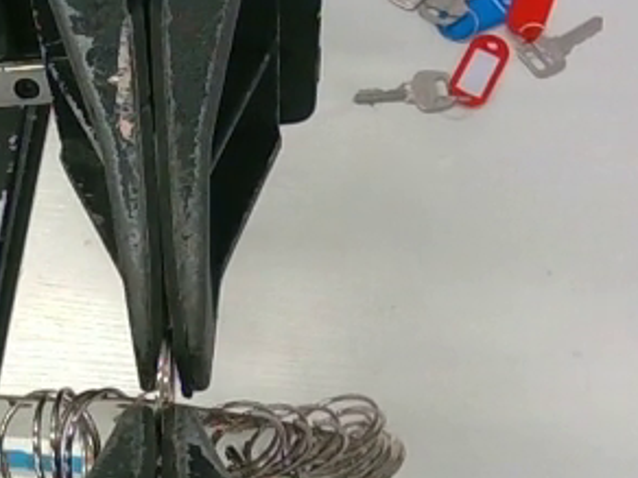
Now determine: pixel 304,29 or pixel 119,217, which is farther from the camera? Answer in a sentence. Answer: Pixel 304,29 sits farther back.
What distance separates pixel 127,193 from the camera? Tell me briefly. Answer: 144 mm.
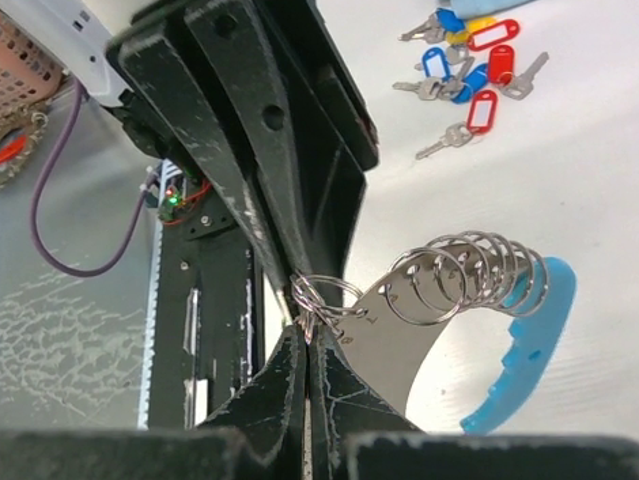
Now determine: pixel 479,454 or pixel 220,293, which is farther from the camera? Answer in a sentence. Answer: Pixel 220,293 sits farther back.
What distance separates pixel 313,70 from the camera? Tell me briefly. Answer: 211 mm.
